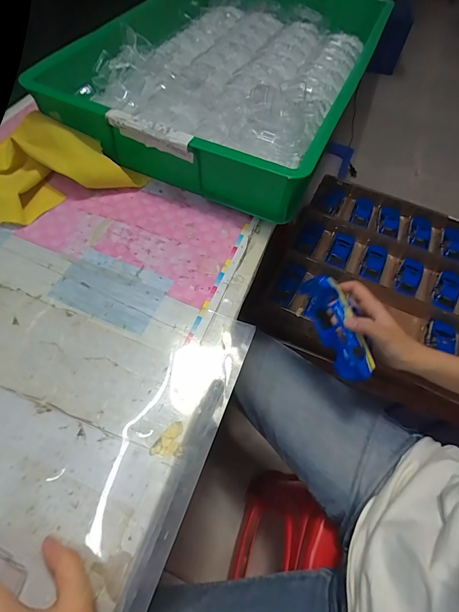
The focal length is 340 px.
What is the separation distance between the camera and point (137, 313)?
1.085 feet

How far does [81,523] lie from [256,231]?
32.2cm

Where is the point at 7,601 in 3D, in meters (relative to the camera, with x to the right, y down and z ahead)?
(-0.119, 0.157, 0.182)

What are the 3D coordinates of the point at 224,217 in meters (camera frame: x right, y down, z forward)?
(-0.007, -0.107, 0.400)

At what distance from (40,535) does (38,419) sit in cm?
8.1

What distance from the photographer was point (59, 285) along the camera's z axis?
338 mm

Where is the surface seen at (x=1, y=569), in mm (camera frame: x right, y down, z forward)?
(-153, 175, 227)

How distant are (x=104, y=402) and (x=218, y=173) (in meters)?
0.259

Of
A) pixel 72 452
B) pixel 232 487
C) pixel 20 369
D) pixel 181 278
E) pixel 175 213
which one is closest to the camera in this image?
pixel 72 452

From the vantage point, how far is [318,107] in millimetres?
443

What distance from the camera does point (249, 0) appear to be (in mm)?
612

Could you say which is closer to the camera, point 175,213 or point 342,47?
point 175,213

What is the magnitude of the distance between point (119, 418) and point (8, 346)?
0.127 meters

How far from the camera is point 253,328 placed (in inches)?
13.00

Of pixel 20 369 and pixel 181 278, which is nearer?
pixel 20 369

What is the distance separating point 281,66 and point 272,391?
0.513 m

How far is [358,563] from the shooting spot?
1.249ft

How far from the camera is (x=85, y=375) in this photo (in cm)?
29.8

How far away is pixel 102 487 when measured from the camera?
25.7cm

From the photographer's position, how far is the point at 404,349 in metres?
0.391

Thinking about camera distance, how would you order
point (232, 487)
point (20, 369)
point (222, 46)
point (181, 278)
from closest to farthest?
point (20, 369) < point (181, 278) < point (222, 46) < point (232, 487)

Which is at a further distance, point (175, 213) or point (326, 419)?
point (326, 419)

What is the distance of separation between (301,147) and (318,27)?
0.332 metres
